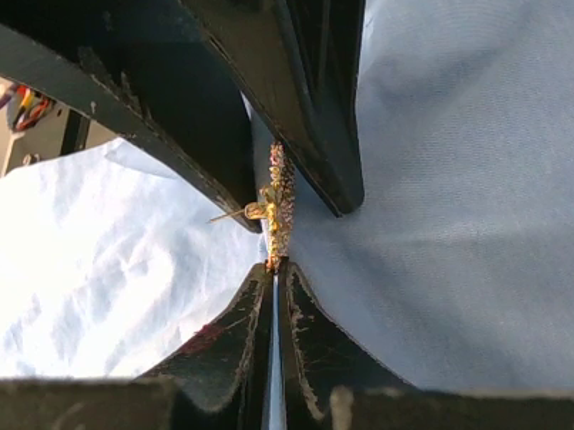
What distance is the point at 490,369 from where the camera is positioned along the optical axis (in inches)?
6.08

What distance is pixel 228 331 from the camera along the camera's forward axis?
9.8cm

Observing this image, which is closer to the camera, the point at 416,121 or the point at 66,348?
the point at 416,121

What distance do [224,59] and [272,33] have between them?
0.013m

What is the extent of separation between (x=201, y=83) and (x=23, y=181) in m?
0.308

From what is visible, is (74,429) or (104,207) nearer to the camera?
(74,429)

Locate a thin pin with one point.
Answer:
[231,215]

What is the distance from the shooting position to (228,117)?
0.526ft

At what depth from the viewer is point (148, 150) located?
142 mm

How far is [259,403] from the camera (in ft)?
0.214

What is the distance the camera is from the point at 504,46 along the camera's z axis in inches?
6.99

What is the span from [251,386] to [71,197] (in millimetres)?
322

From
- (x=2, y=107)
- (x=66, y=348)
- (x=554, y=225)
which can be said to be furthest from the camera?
(x=2, y=107)

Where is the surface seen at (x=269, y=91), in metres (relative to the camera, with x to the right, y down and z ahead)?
(-0.004, -0.027, 0.121)

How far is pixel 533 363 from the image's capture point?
14.8 centimetres

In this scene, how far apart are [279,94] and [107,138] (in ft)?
0.884

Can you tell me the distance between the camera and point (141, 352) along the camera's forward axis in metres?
0.259

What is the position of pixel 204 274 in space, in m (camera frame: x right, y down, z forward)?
(-0.038, 0.027, 0.256)
